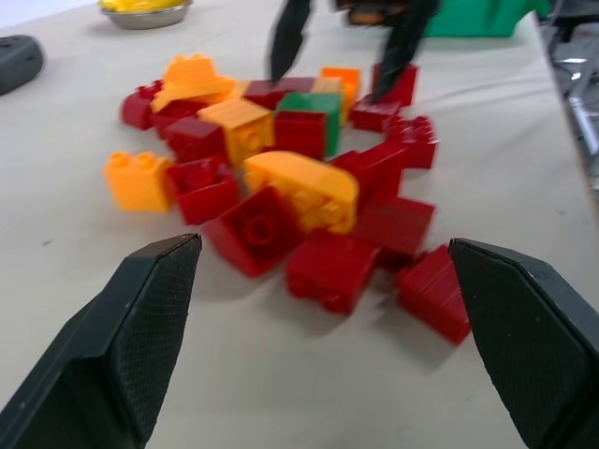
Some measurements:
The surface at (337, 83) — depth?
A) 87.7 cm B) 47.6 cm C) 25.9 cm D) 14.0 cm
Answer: C
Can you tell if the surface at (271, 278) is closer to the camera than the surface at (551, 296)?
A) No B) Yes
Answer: A
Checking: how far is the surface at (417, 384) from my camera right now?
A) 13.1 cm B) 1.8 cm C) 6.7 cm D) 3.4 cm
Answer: A
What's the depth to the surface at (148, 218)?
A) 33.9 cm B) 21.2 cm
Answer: B
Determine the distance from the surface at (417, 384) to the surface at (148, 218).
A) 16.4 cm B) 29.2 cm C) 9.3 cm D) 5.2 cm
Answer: A
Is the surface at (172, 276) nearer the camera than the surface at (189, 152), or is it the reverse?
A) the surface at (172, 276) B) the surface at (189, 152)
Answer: A
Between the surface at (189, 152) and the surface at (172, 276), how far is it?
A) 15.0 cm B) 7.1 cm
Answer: A
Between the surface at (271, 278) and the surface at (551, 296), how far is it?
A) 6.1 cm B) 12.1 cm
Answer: B
